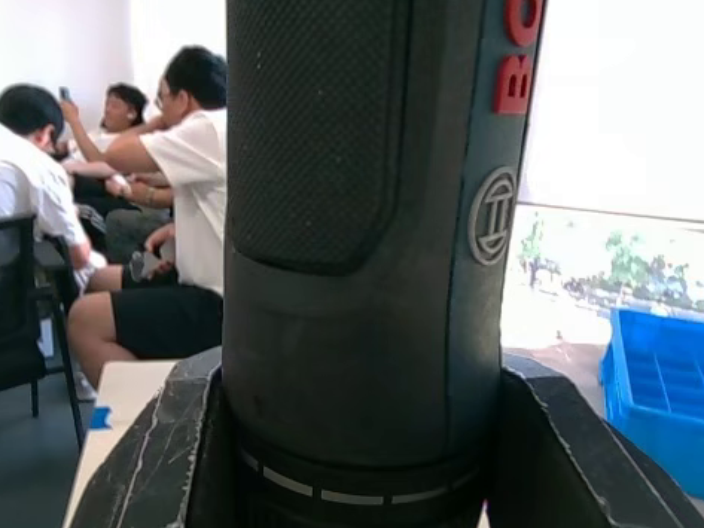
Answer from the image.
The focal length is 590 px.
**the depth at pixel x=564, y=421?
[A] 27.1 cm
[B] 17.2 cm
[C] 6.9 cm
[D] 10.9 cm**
[C] 6.9 cm

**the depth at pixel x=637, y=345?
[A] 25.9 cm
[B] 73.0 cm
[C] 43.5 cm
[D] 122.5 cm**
[B] 73.0 cm

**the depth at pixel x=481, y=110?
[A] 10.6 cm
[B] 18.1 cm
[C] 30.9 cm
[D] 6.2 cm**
[D] 6.2 cm

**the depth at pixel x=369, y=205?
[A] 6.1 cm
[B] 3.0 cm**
[A] 6.1 cm

